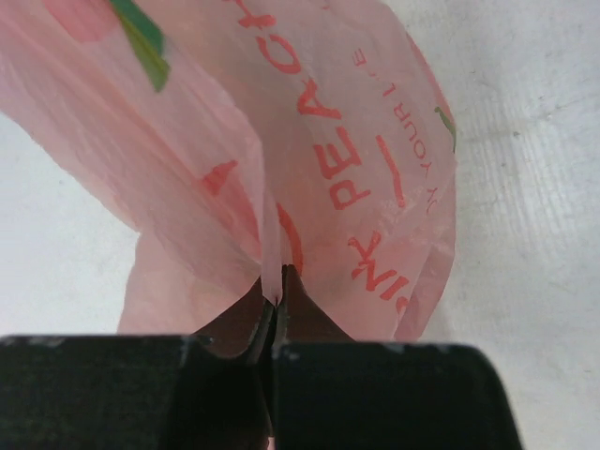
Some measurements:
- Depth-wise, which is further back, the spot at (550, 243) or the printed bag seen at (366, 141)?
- The spot at (550, 243).
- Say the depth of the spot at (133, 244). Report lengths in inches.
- Approximately 13.2 in.
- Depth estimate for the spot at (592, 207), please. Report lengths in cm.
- Approximately 23.3 cm.
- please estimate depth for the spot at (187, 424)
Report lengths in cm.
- Approximately 3.6 cm.
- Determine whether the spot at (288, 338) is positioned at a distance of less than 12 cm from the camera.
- Yes.
